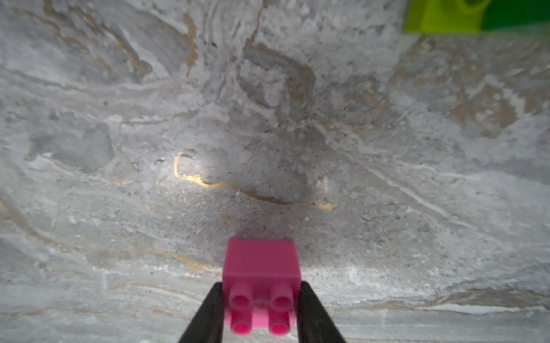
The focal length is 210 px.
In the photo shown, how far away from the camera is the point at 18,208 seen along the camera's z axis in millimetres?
88

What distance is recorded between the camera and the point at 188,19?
66mm

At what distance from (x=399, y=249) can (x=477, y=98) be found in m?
0.067

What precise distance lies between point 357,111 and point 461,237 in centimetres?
8.1

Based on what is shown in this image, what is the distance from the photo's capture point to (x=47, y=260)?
3.93 inches

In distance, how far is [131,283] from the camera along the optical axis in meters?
0.108

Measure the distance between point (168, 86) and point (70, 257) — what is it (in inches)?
3.86

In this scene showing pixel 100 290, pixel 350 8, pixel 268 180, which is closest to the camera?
pixel 350 8

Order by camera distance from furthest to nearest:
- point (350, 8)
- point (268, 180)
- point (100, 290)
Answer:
point (100, 290) → point (268, 180) → point (350, 8)

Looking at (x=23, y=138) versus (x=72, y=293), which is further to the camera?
(x=72, y=293)

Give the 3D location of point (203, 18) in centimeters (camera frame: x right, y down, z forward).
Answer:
(-2.3, -4.5, 6.6)

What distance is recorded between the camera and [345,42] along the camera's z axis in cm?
7.1

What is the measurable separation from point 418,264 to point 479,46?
0.091 metres

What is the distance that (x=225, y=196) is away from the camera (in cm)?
9.1

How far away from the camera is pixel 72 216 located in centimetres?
9.1

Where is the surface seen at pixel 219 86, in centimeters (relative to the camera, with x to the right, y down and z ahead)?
(-2.0, -2.8, 7.4)

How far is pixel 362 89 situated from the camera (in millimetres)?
77

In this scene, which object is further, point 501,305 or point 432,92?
point 501,305

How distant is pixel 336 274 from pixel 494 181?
78 millimetres

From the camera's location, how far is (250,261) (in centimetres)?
8.7

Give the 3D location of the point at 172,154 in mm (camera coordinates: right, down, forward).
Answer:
(-41, -6, 82)

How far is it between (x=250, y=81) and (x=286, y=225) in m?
0.060

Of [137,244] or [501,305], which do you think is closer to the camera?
[137,244]
